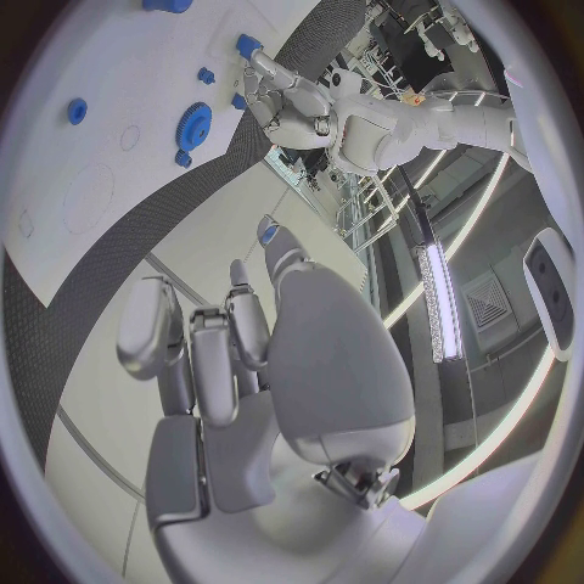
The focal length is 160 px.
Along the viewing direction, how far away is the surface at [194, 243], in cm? 75.9cm
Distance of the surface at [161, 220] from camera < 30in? Yes
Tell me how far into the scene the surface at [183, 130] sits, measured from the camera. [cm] 15.1cm
